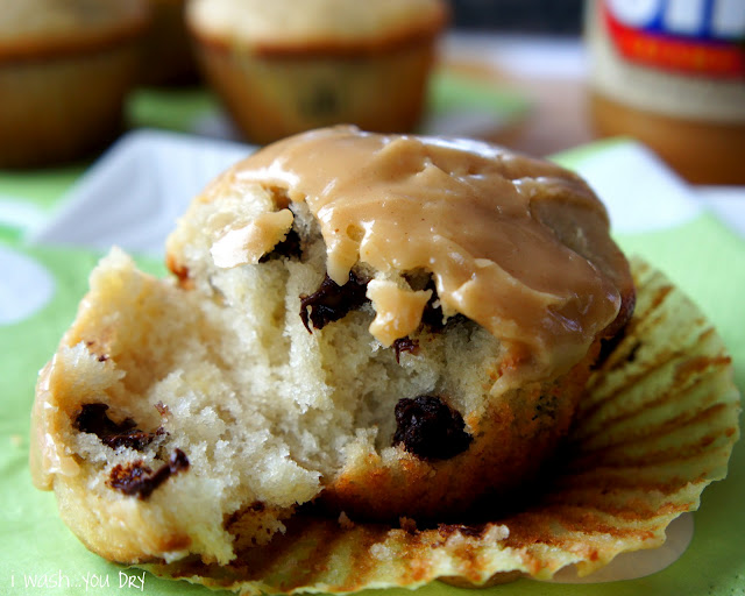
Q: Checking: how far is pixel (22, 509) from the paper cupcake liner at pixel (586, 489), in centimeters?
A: 8.2 cm.
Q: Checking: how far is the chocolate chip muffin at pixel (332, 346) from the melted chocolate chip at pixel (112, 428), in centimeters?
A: 3.2 cm.
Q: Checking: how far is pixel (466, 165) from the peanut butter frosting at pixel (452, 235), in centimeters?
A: 1.8 cm.
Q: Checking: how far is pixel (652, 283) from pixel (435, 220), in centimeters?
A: 6.7 cm.
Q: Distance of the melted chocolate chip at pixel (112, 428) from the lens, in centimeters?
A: 17.1 cm.
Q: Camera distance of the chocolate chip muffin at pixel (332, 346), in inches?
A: 6.9 in.
